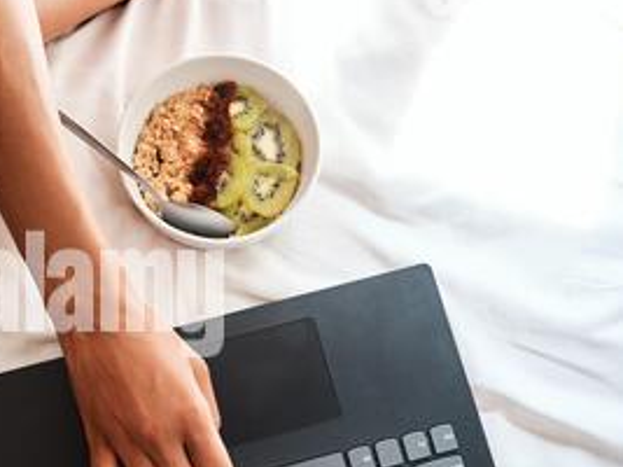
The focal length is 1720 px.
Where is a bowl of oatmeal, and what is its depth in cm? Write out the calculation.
Pixel: (222, 145)
Opposite edges: (124, 113), (316, 178)
Apparent size = sqrt((316 - 124)^2 + (178 - 113)^2) = 203 px
Physical size ≈ 13.3 cm
Depth = focal length * physical size / apparent size = 1720 * 13.3 / 203 = 112.7 cm
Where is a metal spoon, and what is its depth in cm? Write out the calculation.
Pixel: (164, 206)
Opposite edges: (61, 122), (225, 237)
Apparent size = sqrt((225 - 61)^2 + (237 - 122)^2) = 200 px
Physical size ≈ 13.0 cm
Depth = focal length * physical size / apparent size = 1720 * 13.0 / 200 = 111.8 cm
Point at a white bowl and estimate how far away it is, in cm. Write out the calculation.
Pixel: (218, 75)
Opposite edges: (120, 131), (318, 134)
Apparent size = sqrt((318 - 120)^2 + (134 - 131)^2) = 198 px
Physical size ≈ 13.1 cm
Depth = focal length * physical size / apparent size = 1720 * 13.1 / 198 = 113.8 cm
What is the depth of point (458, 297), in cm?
114.0
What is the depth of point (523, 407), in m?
1.125
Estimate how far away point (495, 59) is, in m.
1.185
